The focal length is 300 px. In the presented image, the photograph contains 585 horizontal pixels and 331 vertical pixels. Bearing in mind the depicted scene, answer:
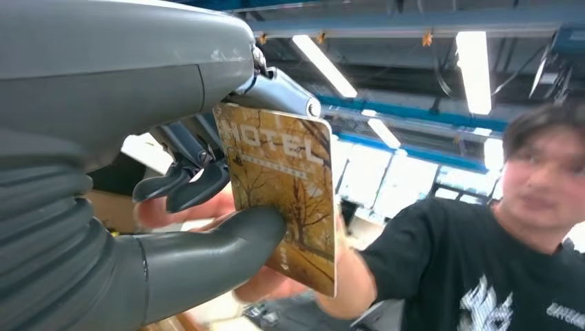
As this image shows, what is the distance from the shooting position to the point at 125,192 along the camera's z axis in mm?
741
